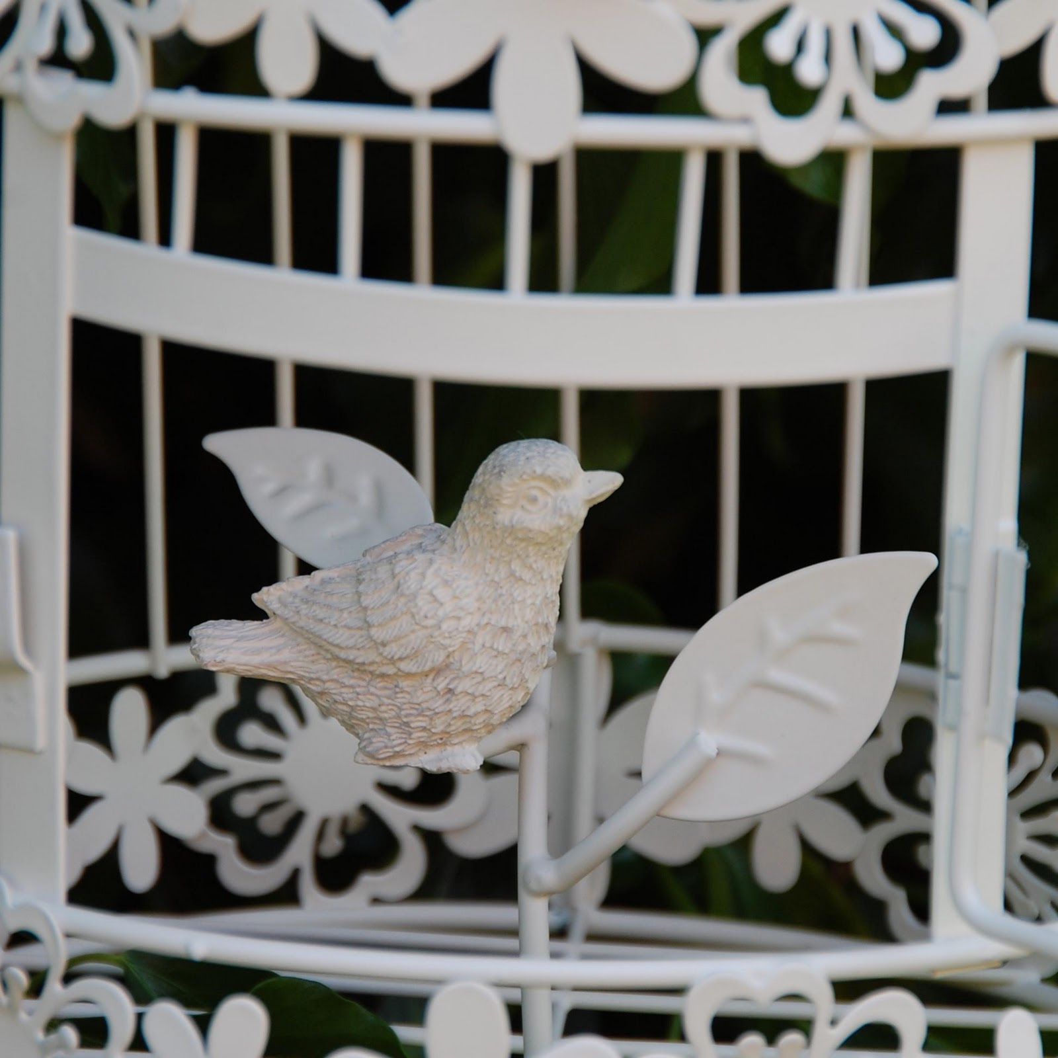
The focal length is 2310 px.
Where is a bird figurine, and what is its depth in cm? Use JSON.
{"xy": [430, 615], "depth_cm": 31.6}
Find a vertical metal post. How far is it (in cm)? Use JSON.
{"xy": [975, 338], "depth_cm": 31.6}
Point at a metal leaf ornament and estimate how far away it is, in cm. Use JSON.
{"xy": [786, 682], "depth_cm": 31.7}
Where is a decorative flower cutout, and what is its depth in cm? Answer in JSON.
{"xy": [312, 799], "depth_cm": 45.4}
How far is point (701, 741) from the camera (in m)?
0.318
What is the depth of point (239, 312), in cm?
31.6
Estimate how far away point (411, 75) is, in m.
0.301
